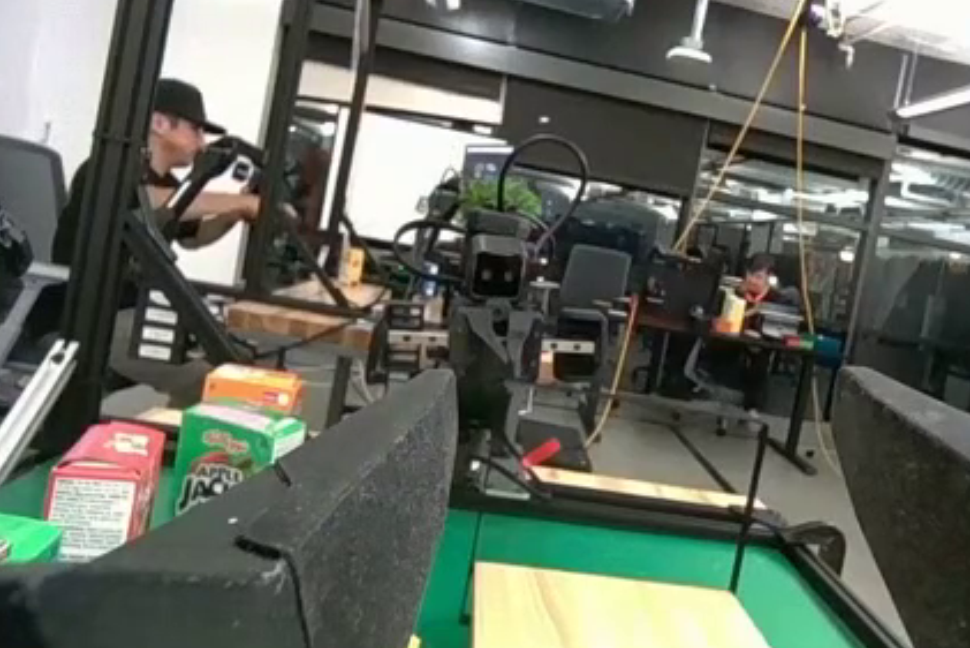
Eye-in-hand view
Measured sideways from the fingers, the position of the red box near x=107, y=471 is 26.1 cm left.
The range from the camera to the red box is 38.5 cm.
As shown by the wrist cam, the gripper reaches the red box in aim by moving down.
